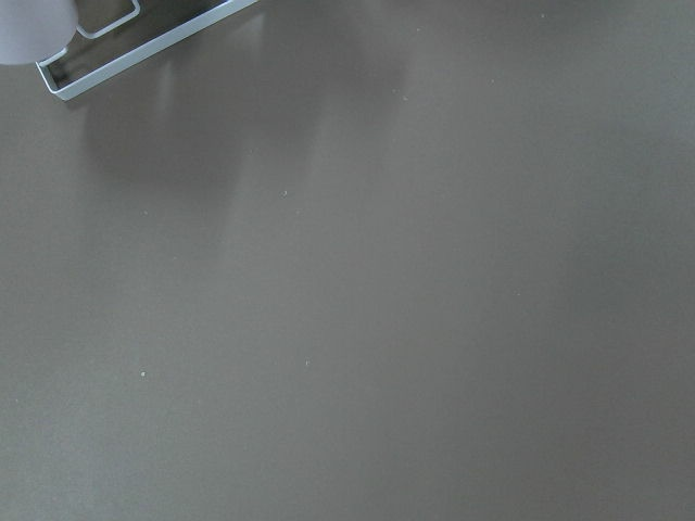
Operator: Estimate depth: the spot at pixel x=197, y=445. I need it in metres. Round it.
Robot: Estimated at 0.36 metres.
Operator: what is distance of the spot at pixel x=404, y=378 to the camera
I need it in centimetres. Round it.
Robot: 36 centimetres.
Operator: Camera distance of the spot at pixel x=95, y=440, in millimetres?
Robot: Somewhere near 359 millimetres.
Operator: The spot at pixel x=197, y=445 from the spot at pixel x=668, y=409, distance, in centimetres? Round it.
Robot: I get 33 centimetres.
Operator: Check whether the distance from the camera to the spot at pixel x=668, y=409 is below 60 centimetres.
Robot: yes
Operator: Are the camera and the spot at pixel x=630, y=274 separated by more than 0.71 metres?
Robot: no
